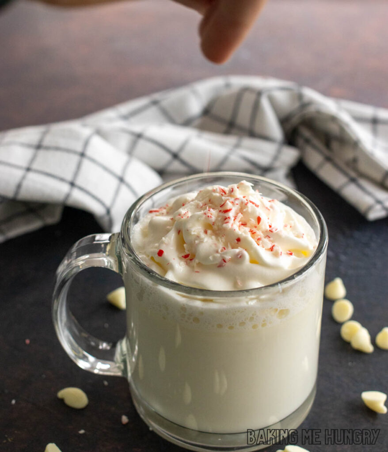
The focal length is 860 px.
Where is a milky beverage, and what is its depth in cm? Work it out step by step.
Pixel: (221, 331)
Edge pixels: (223, 432), (225, 188)
Size in the image = sqrt((225 - 223)**2 + (432 - 188)**2) = 244 px
Actual size ~ 9.3 cm
Distance from the camera = focal length * actual size / size in the image = 860 * 9.3 / 244 = 32.8 cm
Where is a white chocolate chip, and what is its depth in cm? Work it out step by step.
Pixel: (74, 397)
Edge pixels: (58, 392), (88, 402)
Size in the image = sqrt((88 - 58)**2 + (402 - 392)**2) = 32 px
Actual size ~ 1.3 cm
Distance from the camera = focal length * actual size / size in the image = 860 * 1.3 / 32 = 34.9 cm
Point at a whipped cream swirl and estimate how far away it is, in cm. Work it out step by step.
Pixel: (224, 239)
Edge pixels: (131, 238), (316, 240)
Size in the image = sqrt((316 - 131)**2 + (240 - 238)**2) = 185 px
Actual size ~ 7.1 cm
Distance from the camera = focal length * actual size / size in the image = 860 * 7.1 / 185 = 33.0 cm
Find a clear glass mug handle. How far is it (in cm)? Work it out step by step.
Pixel: (69, 323)
Edge pixels: (85, 237), (89, 371)
Size in the image = sqrt((89 - 85)**2 + (371 - 237)**2) = 134 px
Actual size ~ 5.6 cm
Distance from the camera = focal length * actual size / size in the image = 860 * 5.6 / 134 = 35.9 cm
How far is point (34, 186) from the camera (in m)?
0.45
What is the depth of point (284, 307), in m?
0.32
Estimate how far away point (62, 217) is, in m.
0.48
